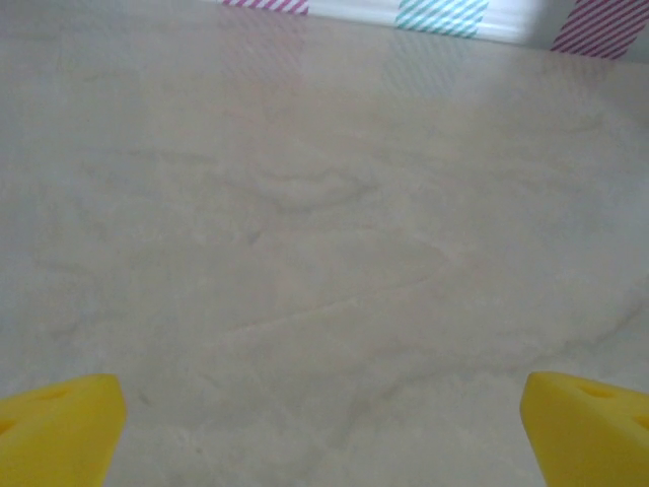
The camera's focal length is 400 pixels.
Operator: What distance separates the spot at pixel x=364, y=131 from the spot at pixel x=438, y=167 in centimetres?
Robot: About 5.6 centimeters
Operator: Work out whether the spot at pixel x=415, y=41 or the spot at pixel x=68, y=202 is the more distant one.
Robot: The spot at pixel x=415, y=41
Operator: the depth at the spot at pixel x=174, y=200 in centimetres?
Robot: About 21.0 centimeters
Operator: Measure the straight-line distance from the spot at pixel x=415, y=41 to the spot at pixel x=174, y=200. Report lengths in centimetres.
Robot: About 29.5 centimeters
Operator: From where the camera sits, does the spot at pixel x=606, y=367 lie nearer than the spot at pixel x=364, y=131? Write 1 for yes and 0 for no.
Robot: 1
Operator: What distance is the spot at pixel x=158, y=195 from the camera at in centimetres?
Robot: About 21.1 centimeters
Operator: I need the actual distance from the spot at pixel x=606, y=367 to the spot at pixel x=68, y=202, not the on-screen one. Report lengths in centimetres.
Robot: About 27.1 centimeters
